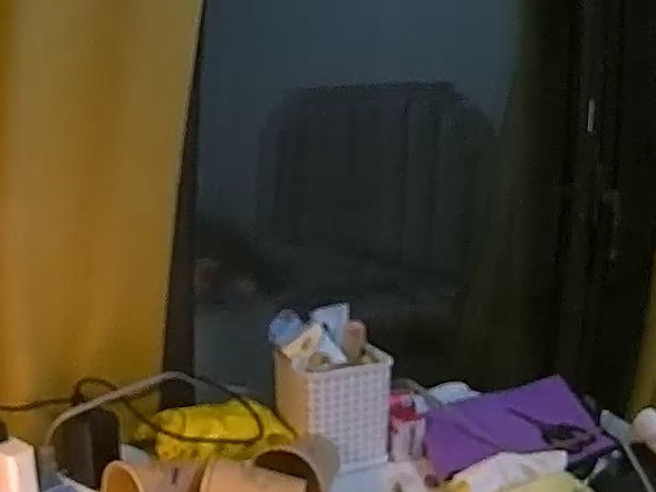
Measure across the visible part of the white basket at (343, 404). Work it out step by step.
Actual span ~ 11.2 cm
Opposite edges: (279, 413), (387, 407)
Span in pixels = sqrt((387 - 279)**2 + (413 - 407)**2) = 108 px
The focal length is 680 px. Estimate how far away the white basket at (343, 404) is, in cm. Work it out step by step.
Distance = focal length * actual span / span in pixels = 680 * 11.2 / 108 = 70.5 cm
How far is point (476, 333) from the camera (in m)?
1.309
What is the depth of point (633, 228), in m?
1.149
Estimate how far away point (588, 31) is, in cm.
109.1
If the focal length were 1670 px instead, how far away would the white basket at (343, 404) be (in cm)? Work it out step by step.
Distance = focal length * actual span / span in pixels = 1670 * 11.2 / 108 = 173.2 cm
